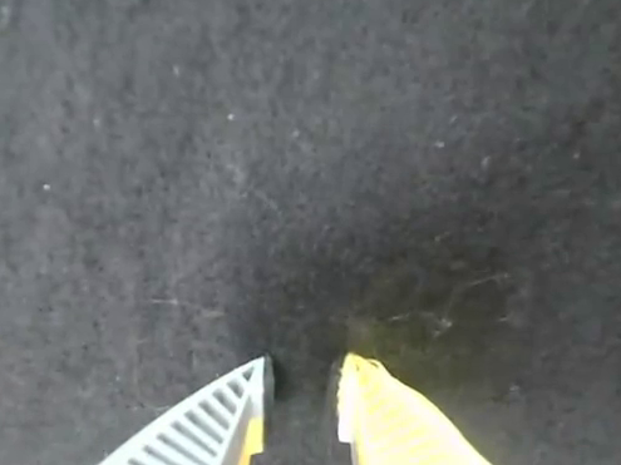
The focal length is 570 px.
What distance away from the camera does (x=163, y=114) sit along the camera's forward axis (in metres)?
0.115

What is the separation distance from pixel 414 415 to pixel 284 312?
0.147 ft

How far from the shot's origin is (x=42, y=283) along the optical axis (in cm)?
13.2

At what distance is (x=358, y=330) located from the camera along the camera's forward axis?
0.133m

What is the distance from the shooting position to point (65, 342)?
13.9 cm

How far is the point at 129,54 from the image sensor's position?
0.111 meters

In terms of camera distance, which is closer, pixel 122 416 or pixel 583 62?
pixel 583 62

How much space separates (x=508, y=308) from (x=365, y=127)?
52 mm

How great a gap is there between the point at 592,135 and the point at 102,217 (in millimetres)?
102

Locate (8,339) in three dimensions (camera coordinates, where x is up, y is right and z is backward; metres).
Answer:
(-0.026, -0.075, -0.139)

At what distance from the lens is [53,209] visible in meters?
0.125

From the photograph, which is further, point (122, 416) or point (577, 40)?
point (122, 416)

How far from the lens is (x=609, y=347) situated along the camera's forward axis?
0.428 ft

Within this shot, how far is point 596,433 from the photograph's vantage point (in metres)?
0.141

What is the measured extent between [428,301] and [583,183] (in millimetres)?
40

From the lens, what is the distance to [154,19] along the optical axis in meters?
0.108

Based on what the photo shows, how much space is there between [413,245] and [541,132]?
0.033 meters

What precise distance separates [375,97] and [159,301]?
6.7 centimetres

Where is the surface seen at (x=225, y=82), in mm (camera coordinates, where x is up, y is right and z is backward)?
(29, -17, -112)

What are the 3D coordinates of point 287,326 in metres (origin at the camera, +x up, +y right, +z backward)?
(-0.022, -0.005, -0.133)
